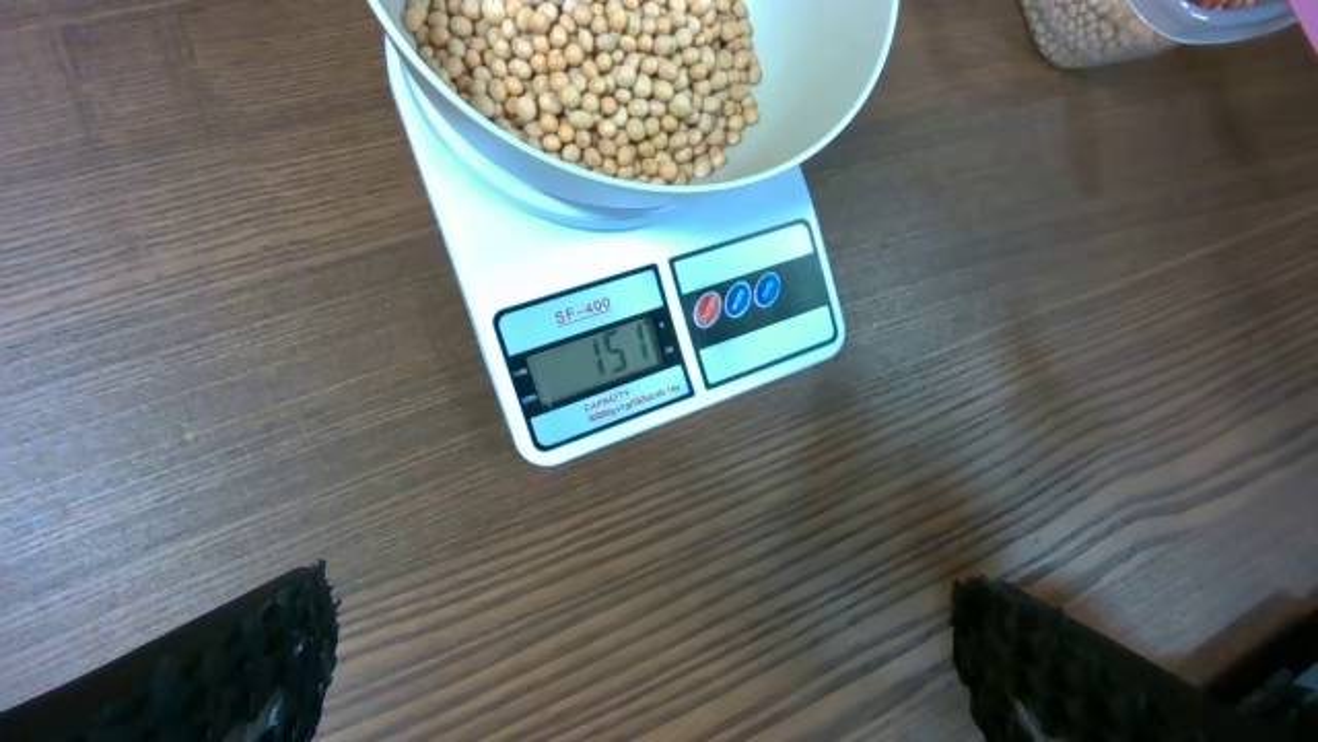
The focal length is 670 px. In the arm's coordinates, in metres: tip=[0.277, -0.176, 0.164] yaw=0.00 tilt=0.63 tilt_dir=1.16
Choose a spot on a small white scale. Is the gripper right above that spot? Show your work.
Small white scale: at (647, 316)
Going straight down, the gripper lands at: (534, 505)
Gap right in the picture ≈ 0.039 m
Gap up in the picture ≈ 0.074 m
Picture right, in the arm's axes = (cos(yaw), sin(yaw)) = (cos(0.00), sin(0.00)) = (1.000, 0.000)
Picture up, in the arm's axes = (-sin(yaw), cos(yaw)) = (0.000, 1.000)
Move = gap right × picture right + gap up × picture up = 0.039 × (1.000, 0.000) + 0.074 × (0.000, 1.000) = (0.039, 0.074) m
Goal = tip + move = (0.277, -0.176) + (0.039, 0.074) = (0.316, -0.102) m
Length of the move = √(0.039² + 0.074²) = 0.084 m
Lined up (within 0.02 m)? 0.084 ≥ 0.02, so no
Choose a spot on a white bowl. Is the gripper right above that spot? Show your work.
White bowl: at (820, 38)
Going straight down, the gripper lands at: (534, 505)
Gap right in the picture ≈ 0.086 m
Gap up in the picture ≈ 0.166 m
Picture right, in the arm's axes = (cos(yaw), sin(yaw)) = (cos(0.00), sin(0.00)) = (1.000, 0.000)
Picture up, in the arm's axes = (-sin(yaw), cos(yaw)) = (0.000, 1.000)
Move = gap right × picture right + gap up × picture up = 0.086 × (1.000, 0.000) + 0.166 × (0.000, 1.000) = (0.086, 0.166) m
Goal = tip + move = (0.277, -0.176) + (0.086, 0.166) = (0.363, -0.010) m
Length of the move = √(0.086² + 0.166²) = 0.187 m
Lined up (within 0.02 m)? 0.187 ≥ 0.02, so no
